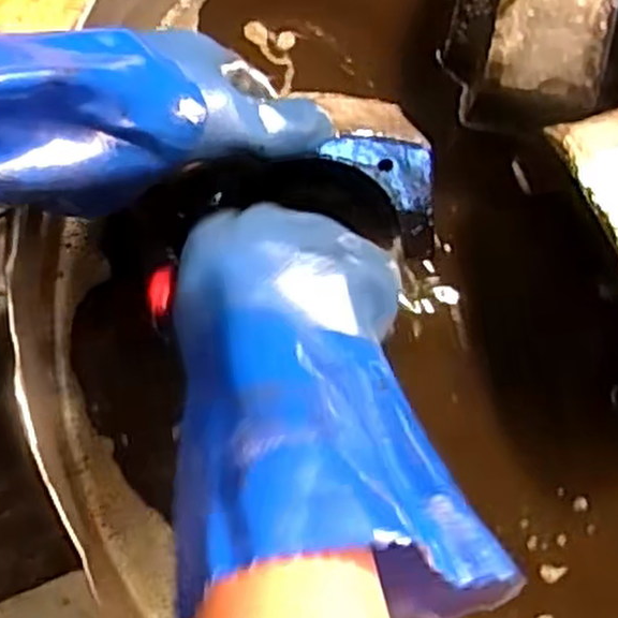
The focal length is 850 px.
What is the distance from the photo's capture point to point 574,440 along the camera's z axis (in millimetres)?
481

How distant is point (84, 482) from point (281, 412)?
191 mm

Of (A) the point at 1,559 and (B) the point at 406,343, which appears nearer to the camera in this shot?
(B) the point at 406,343

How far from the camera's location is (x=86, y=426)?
460 millimetres

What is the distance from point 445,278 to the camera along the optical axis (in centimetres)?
49.8

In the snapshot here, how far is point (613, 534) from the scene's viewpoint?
0.468 m

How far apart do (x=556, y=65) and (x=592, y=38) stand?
0.023m

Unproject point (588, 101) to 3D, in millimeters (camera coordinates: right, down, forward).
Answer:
(153, -115, 479)

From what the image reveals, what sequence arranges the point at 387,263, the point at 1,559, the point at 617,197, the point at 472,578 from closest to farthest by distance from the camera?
the point at 472,578 → the point at 387,263 → the point at 617,197 → the point at 1,559

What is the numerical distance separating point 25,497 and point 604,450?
0.505m

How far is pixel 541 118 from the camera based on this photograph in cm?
48.8

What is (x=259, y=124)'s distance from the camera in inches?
15.51

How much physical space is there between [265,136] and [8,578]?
20.53 inches

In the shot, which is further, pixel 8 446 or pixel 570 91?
pixel 8 446

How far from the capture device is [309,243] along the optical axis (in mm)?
381

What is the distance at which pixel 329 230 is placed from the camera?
1.296 feet

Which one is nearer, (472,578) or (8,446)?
(472,578)

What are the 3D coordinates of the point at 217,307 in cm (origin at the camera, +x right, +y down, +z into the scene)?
(-3.9, -0.1, 35.2)

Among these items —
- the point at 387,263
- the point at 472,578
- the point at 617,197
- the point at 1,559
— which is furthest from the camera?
the point at 1,559

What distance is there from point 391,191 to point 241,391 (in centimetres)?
19.4

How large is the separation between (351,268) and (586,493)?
193 millimetres

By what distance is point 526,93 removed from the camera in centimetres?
47.9

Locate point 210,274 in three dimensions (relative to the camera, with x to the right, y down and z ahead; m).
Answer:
(-0.043, -0.015, 0.364)
